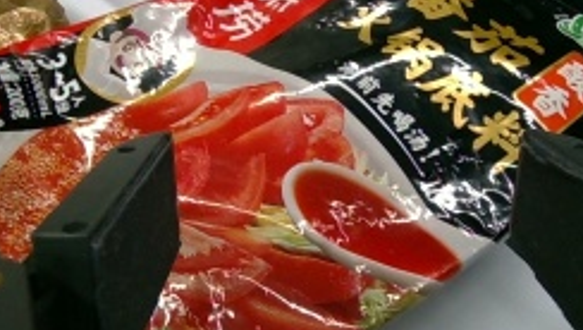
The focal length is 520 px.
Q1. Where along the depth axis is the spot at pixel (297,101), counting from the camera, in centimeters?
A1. 15.4 centimetres.

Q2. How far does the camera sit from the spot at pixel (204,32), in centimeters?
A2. 18.1 centimetres.

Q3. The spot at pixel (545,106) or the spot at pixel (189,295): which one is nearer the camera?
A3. The spot at pixel (189,295).

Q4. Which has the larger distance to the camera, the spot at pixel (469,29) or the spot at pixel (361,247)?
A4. The spot at pixel (469,29).

